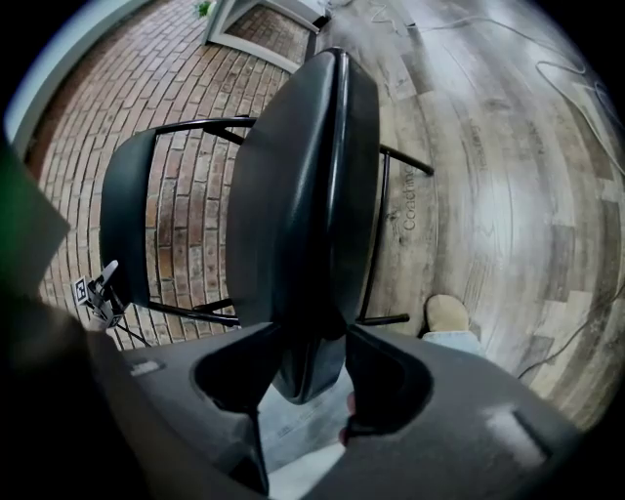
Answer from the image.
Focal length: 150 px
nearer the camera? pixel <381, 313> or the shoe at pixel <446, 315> The shoe at pixel <446, 315>.
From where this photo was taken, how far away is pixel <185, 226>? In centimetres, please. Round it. 44 cm.
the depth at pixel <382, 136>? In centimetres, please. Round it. 43 cm.
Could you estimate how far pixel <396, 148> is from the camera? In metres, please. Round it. 0.40 m.
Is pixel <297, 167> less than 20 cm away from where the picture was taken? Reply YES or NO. YES.
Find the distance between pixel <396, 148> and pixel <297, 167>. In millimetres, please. 509 mm.
